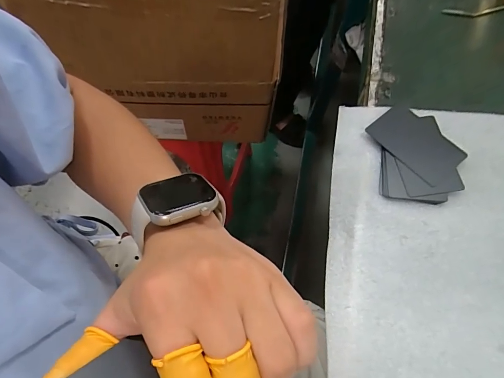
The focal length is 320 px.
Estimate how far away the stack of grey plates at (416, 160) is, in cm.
31.2
